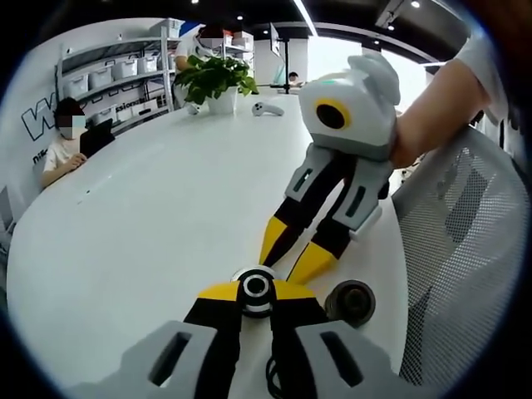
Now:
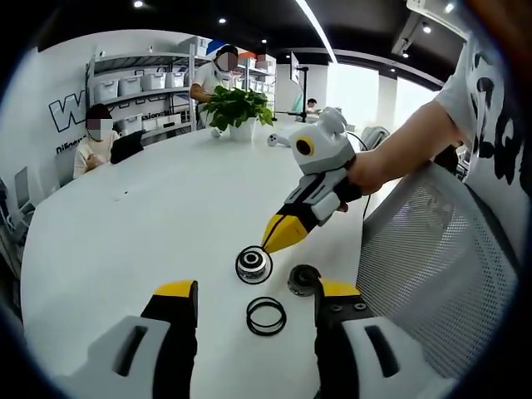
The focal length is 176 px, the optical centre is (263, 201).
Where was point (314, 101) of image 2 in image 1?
[295, 75]
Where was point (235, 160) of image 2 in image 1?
[217, 134]
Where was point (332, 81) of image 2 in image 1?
[313, 54]
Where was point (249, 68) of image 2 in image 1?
[226, 46]
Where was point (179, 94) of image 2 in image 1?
[154, 79]
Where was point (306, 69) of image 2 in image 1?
[287, 40]
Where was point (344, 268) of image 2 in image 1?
[389, 270]
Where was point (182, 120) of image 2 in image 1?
[158, 105]
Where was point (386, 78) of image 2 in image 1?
[370, 50]
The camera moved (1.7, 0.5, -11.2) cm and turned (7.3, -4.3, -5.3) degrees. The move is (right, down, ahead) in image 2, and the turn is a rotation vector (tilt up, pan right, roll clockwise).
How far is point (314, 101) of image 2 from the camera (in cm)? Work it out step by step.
Same point in image 1: (295, 75)
Lens distortion: too large to triangulate
Estimated depth ≈ 416.6 cm
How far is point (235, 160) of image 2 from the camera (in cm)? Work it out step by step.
Same point in image 1: (217, 134)
Lens distortion: too large to triangulate
Estimated depth ≈ 62.7 cm
